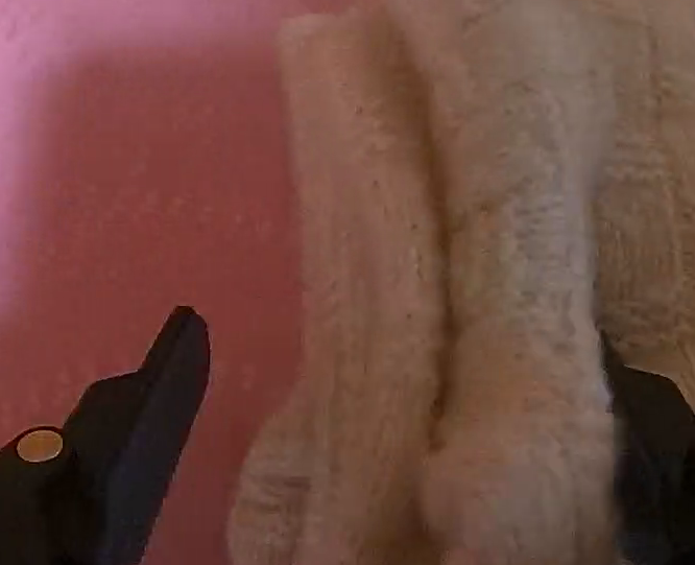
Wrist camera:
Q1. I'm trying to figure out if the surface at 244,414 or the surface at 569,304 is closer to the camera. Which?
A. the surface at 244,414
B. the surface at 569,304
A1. B.

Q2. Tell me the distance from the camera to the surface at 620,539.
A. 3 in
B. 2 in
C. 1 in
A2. A.

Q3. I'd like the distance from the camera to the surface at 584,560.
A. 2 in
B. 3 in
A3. B.

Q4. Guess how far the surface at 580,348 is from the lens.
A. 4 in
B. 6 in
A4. A.

